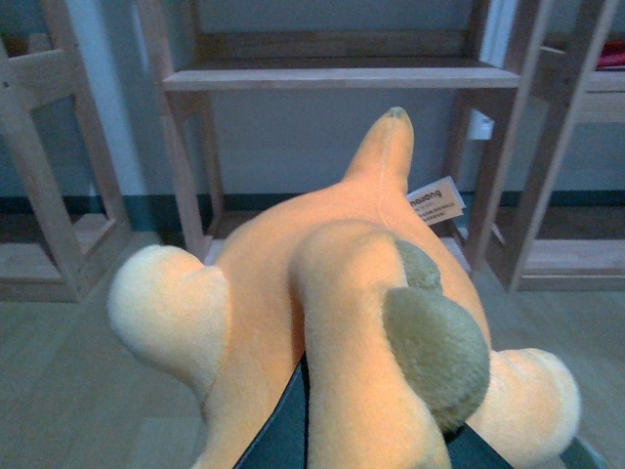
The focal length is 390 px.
As for the spot at (x=122, y=242) and the orange-yellow plush animal at (x=322, y=293), the farther away is the spot at (x=122, y=242).
The estimated depth of the spot at (x=62, y=317) from the camera is 853 mm.
In this photo, of the spot at (x=398, y=443) and the spot at (x=128, y=206), the one closer to the camera is the spot at (x=398, y=443).
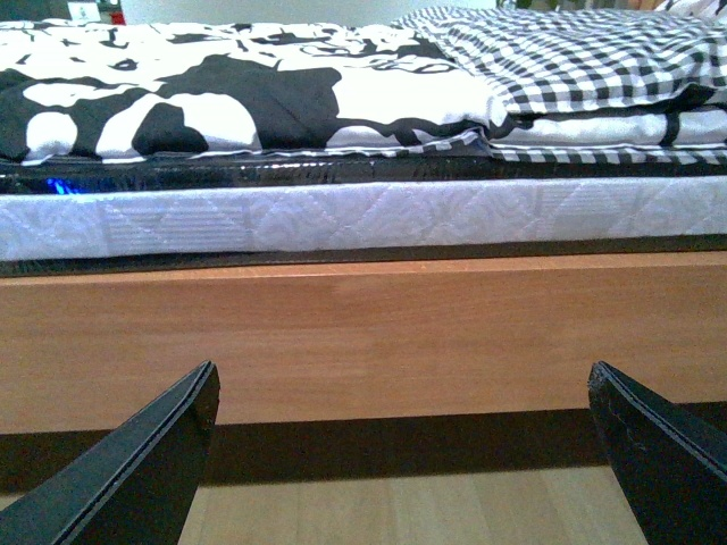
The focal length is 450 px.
As for the spot at (x=120, y=461) and the spot at (x=178, y=220), the farther away is the spot at (x=178, y=220).
The estimated depth of the folded checked quilt at (x=592, y=58) from the camera is 415 mm.
